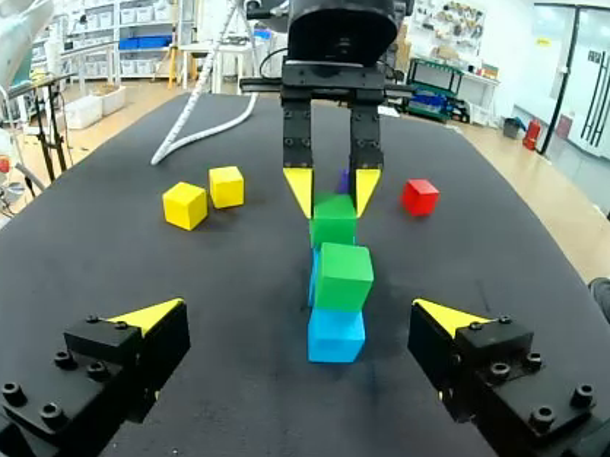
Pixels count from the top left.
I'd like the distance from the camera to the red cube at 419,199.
Estimated at 13.1 inches.

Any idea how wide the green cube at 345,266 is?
Roughly 1.2 inches.

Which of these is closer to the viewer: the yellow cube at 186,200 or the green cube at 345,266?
The nearer one is the green cube.

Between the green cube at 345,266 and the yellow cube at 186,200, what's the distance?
Straight line: 6.3 inches.

